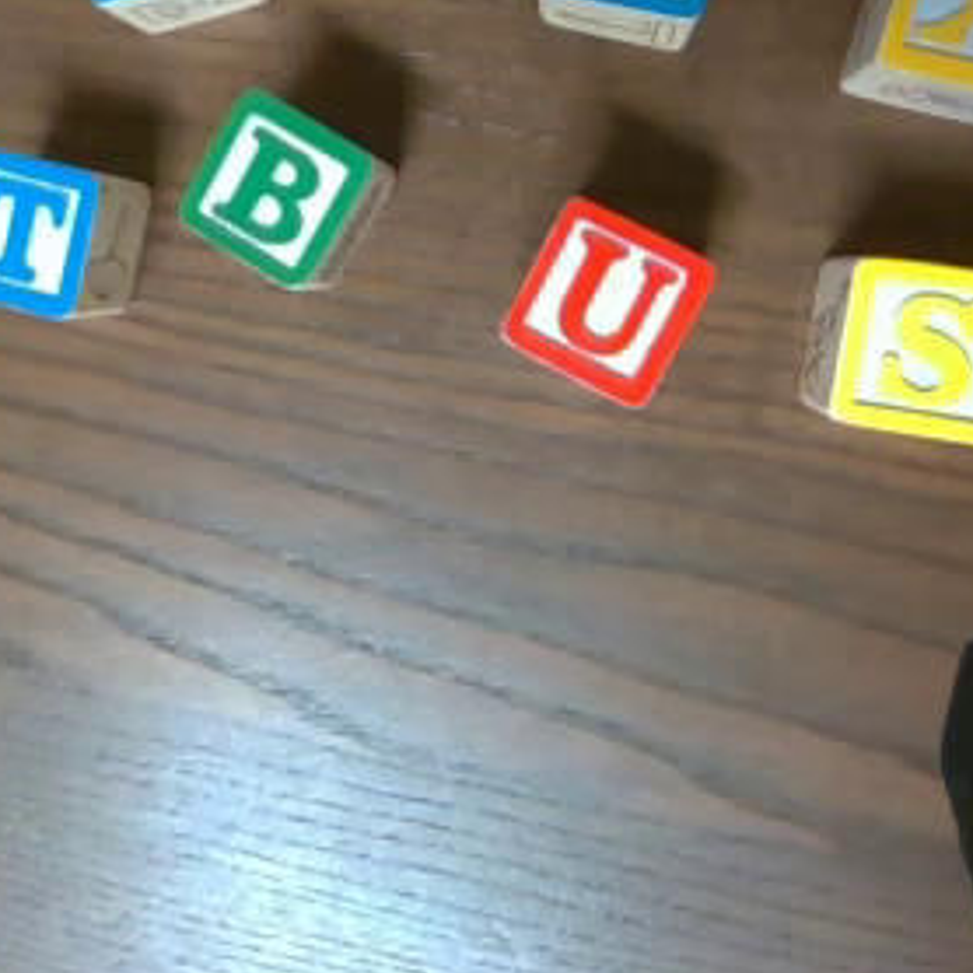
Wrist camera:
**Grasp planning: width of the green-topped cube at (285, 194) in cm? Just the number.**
3.3

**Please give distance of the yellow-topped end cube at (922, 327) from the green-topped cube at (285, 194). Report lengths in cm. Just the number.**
11.7

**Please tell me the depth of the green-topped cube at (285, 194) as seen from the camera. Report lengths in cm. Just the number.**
21.9

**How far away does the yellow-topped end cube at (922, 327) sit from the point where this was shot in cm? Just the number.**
19.7

